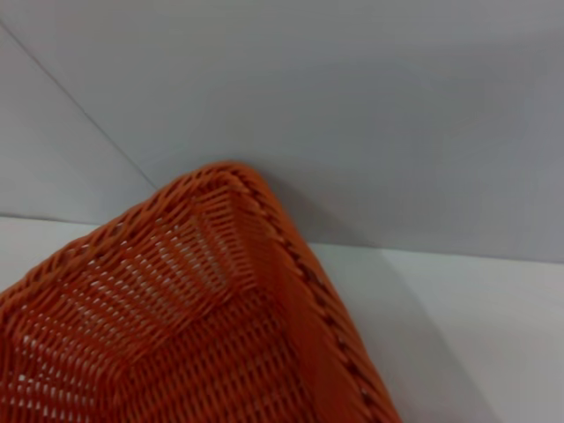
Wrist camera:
Find the depth of pixel column 173, row 345.
Around 364 millimetres.
Locate the basket and estimate the distance from the camera (mm).
column 202, row 308, 366 millimetres
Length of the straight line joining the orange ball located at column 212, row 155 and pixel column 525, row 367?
I don't see an orange ball.
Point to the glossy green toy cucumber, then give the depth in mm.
I can't find the glossy green toy cucumber in this picture.
